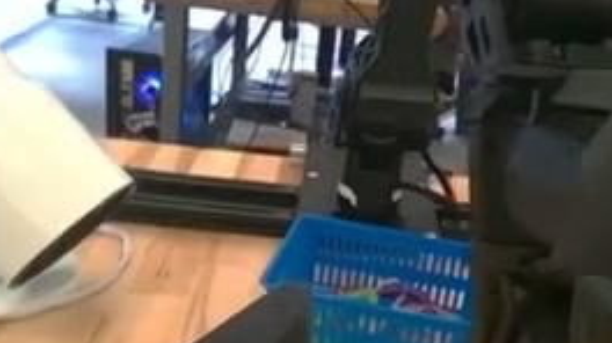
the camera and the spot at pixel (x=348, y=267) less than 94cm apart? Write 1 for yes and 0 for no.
1
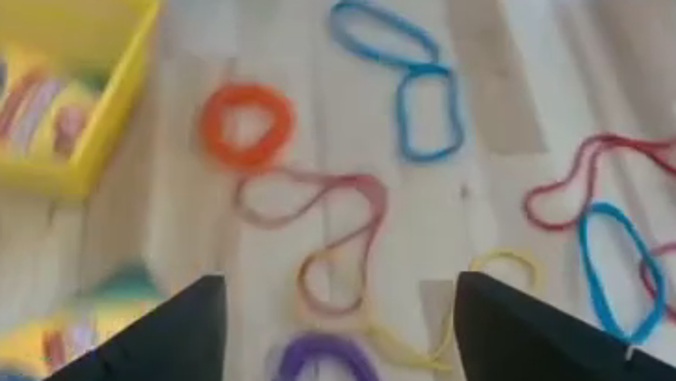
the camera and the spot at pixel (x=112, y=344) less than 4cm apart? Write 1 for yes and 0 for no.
0
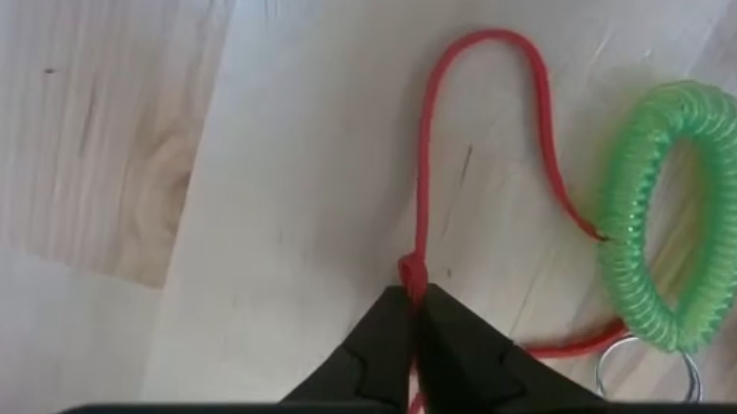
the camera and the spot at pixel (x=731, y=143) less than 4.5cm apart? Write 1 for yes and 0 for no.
0
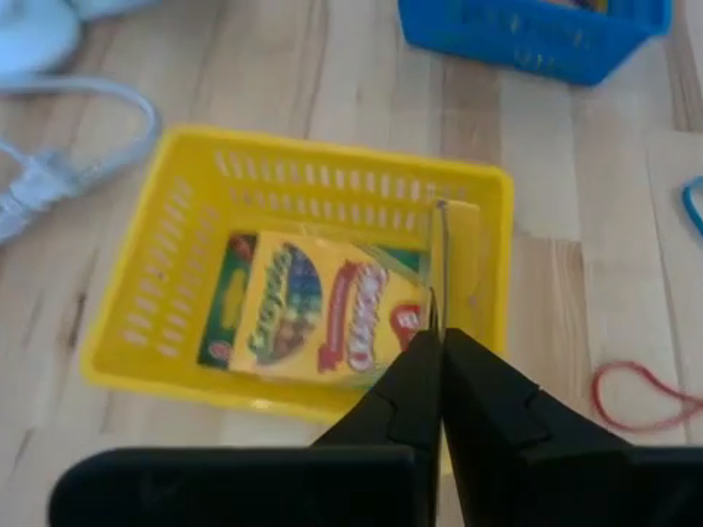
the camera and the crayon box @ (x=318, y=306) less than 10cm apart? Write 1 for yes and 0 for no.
0
